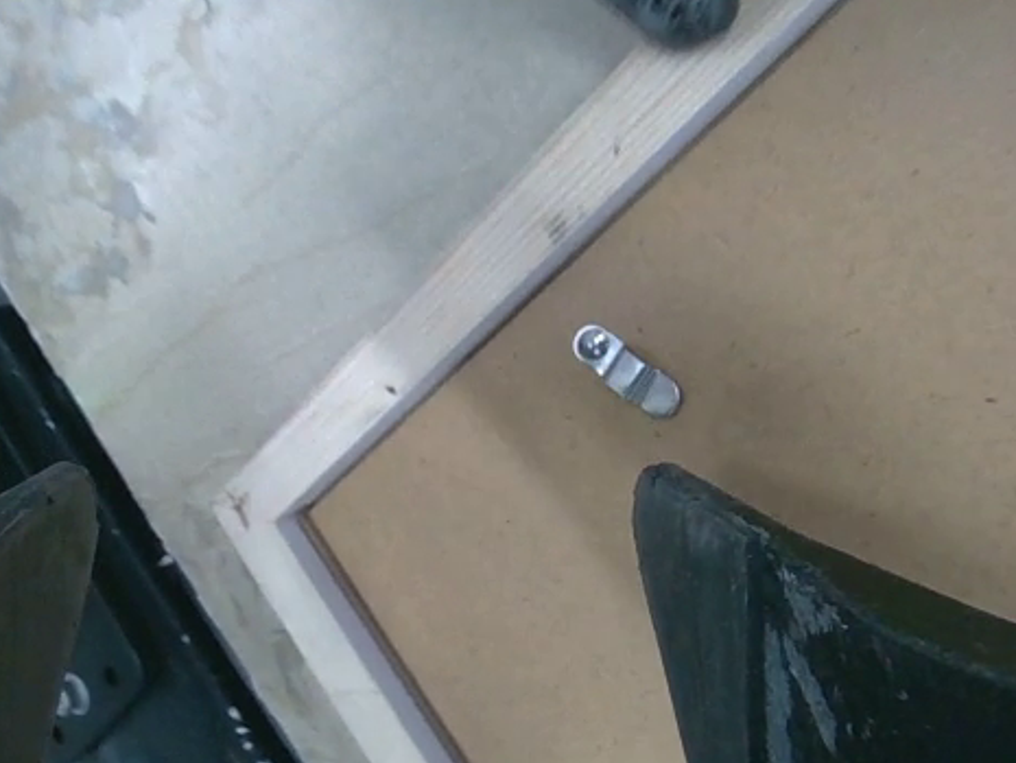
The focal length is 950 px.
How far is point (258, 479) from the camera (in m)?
0.220
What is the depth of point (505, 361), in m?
0.188
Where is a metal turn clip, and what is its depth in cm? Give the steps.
Location: (628, 370)
Edges: (575, 333), (676, 410)
Apparent size = √((676 - 575)² + (410 - 333)²) = 127 px
True size ≈ 2.3 cm
Distance = focal length · true size / apparent size = 950 · 2.3 / 127 = 17.2 cm
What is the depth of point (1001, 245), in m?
0.136
